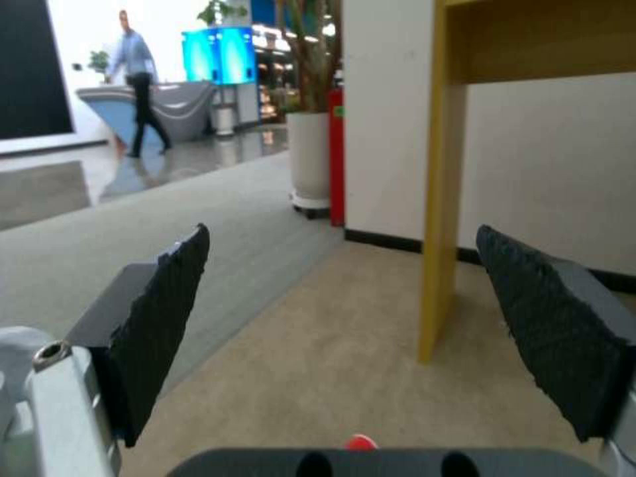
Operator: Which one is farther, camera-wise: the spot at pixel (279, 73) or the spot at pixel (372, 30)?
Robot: the spot at pixel (279, 73)
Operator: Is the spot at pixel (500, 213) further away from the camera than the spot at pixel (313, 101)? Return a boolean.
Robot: false
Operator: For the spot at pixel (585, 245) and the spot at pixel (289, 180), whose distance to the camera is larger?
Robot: the spot at pixel (289, 180)
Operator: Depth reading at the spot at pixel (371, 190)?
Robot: approx. 1.55 meters
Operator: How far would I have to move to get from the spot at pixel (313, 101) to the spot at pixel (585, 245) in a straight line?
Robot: approx. 1.43 meters
